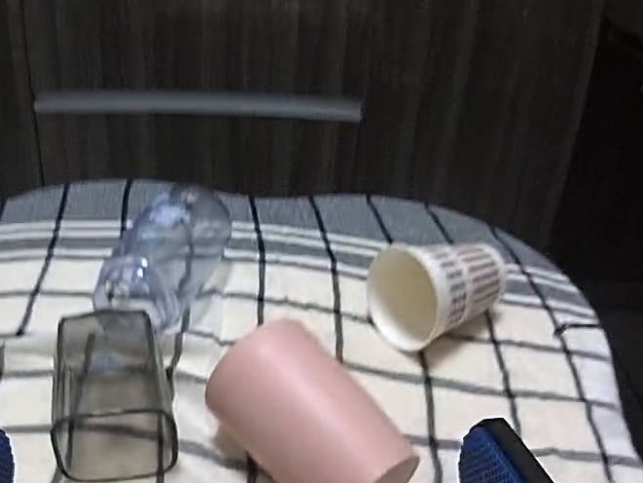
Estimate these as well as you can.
Input: Would the cream patterned cup at (437, 289) sit on the right once the photo is rotated through 180 degrees? Answer in JSON.
Output: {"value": "no"}
Input: Is the smoky square cup at (113, 411)'s pixel column index in the image lower than the cream patterned cup at (437, 289)'s? Answer in JSON.
Output: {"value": "yes"}
Input: If the smoky square cup at (113, 411) were pushed sideways until it fit snugly against the pink cup at (310, 435), which way would it travel in the photo, left or right? Answer in JSON.
Output: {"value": "right"}
